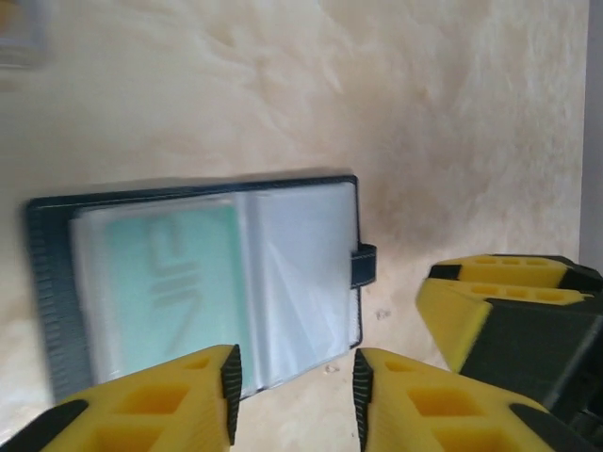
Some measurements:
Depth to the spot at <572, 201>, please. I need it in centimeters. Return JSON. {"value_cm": 48.3}
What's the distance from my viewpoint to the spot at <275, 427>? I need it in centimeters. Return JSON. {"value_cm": 19.6}
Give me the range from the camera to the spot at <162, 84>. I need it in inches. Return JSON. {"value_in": 5.8}
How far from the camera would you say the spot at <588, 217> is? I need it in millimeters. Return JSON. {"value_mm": 527}
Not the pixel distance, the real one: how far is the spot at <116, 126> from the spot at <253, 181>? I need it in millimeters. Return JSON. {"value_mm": 63}
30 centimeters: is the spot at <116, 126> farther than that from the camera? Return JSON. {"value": false}
